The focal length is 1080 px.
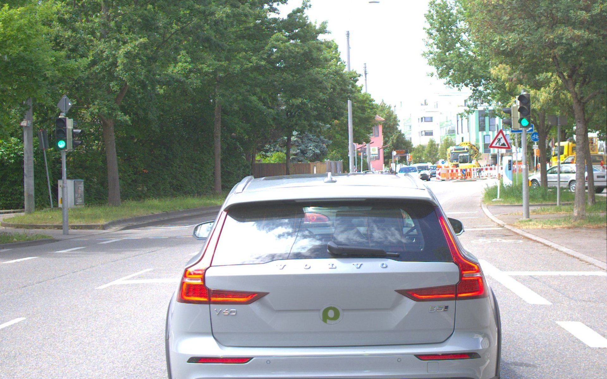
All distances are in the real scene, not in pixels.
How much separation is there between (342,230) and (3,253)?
18.6 metres

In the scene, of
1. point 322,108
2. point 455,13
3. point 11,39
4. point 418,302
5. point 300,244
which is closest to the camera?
point 418,302

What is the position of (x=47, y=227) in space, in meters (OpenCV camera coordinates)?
(-7.71, 1.26, 32.87)

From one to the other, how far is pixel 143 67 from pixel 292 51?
551 inches

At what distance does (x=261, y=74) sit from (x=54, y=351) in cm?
4648

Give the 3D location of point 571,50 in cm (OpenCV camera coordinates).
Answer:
(566, -283, 2271)

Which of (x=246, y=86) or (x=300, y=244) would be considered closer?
(x=300, y=244)

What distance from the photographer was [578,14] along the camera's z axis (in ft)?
75.4

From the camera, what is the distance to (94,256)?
72.6 feet

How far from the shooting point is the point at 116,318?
11.8m

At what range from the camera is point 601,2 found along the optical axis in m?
22.5

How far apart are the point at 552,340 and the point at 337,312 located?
480 cm

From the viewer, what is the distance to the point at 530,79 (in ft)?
103

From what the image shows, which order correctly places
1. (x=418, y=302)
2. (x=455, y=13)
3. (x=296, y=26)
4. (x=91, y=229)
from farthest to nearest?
(x=296, y=26) > (x=455, y=13) > (x=91, y=229) > (x=418, y=302)

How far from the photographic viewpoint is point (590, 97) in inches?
991

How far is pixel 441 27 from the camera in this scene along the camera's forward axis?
132 feet

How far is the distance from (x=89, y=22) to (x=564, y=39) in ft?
71.6

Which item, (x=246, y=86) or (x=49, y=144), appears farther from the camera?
(x=246, y=86)

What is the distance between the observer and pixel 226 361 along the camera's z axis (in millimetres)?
5338

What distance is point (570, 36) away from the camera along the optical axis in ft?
74.8

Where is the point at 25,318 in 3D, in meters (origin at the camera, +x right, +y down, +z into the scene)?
(-3.11, 1.48, 12.18)

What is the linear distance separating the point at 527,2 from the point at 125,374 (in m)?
17.0

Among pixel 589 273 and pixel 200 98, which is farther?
pixel 200 98
